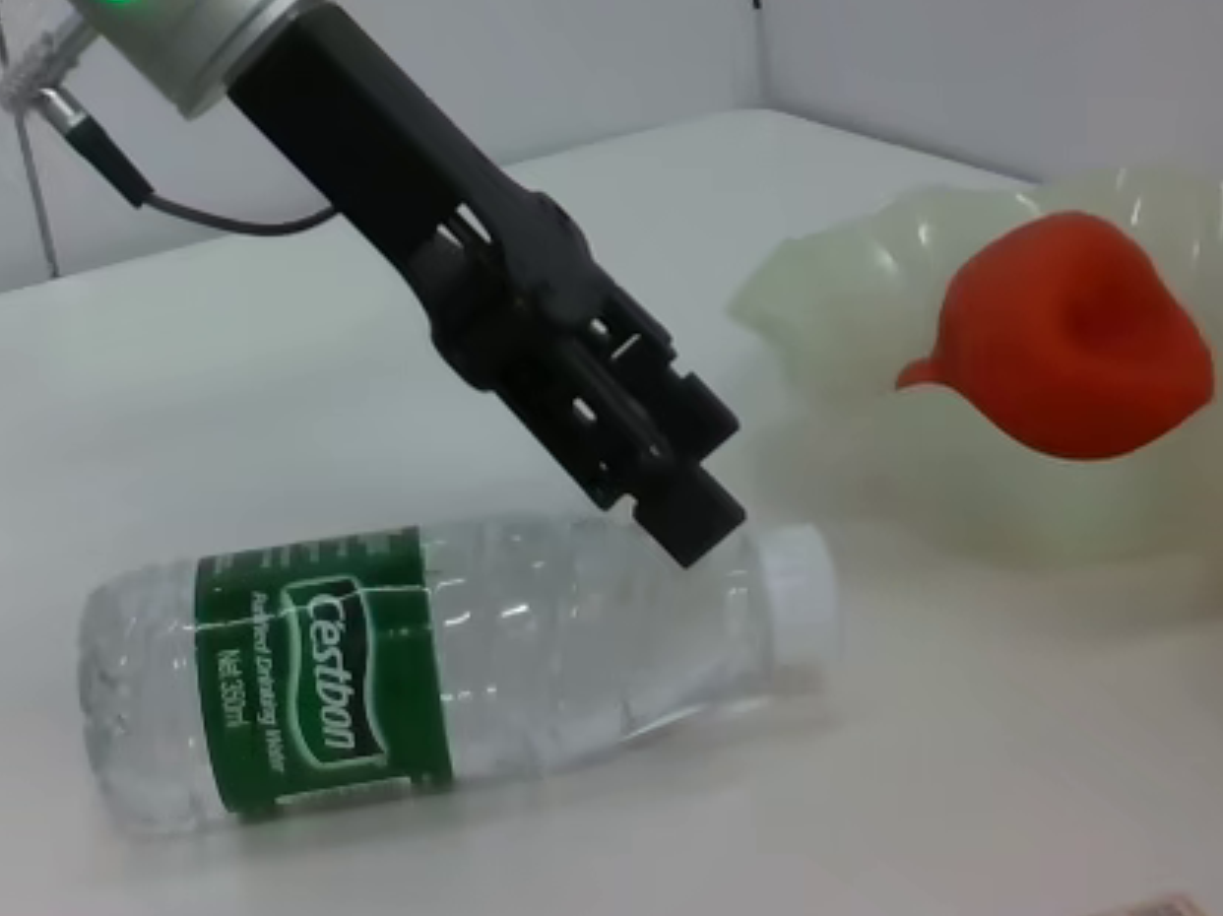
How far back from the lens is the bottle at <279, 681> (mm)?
Seen from the camera, the bottle at <279, 681> lies at a depth of 398 mm.
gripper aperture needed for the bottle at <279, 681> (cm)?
The real width of the bottle at <279, 681> is roughly 5.7 cm.
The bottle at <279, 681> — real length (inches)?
The estimate for the length of the bottle at <279, 681> is 6.9 in.
